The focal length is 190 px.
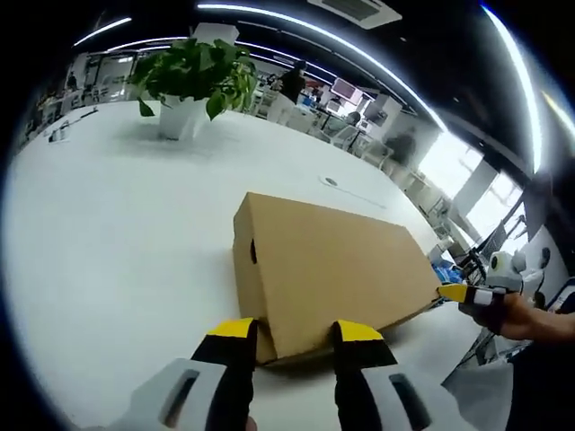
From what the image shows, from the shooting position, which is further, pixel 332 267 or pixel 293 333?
pixel 332 267

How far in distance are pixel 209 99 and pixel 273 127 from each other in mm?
561

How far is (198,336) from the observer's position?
5.87 inches

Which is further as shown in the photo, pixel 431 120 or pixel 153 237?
pixel 431 120

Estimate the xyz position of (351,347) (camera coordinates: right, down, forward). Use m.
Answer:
(0.027, 0.055, 0.077)

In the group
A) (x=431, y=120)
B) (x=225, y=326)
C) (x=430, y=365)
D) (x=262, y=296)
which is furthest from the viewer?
(x=431, y=120)

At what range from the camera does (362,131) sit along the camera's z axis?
3.10 metres

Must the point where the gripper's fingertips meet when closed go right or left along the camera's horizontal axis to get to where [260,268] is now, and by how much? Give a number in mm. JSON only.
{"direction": "left", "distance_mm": 21}

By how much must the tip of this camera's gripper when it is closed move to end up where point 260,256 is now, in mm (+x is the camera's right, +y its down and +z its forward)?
(-22, -35, 6)

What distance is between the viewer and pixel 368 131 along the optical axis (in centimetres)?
311.7

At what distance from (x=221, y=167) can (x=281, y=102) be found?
2.45 metres

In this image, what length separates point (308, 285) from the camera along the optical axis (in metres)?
0.13

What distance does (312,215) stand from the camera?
18.2 cm

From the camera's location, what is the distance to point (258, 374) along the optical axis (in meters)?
0.15

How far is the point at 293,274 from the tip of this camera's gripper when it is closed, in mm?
23

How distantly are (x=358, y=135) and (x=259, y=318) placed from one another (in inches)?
152.65

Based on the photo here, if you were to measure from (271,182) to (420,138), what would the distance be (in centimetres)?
569.3

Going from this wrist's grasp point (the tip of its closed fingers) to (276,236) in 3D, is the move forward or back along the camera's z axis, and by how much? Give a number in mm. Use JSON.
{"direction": "forward", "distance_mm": 23}

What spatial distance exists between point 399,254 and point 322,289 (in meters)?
0.14

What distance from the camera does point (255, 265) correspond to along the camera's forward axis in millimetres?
131

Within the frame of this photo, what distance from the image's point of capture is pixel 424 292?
0.643ft

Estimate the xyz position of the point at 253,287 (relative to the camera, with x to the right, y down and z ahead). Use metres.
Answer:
(-0.030, 0.039, 0.130)

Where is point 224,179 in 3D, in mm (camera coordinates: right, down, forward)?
(-143, -109, 347)

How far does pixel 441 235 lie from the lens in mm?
1951

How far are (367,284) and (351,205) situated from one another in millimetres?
389

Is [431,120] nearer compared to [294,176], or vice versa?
[294,176]

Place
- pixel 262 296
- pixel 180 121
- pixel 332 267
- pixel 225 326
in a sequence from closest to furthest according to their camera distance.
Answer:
pixel 225 326, pixel 262 296, pixel 332 267, pixel 180 121
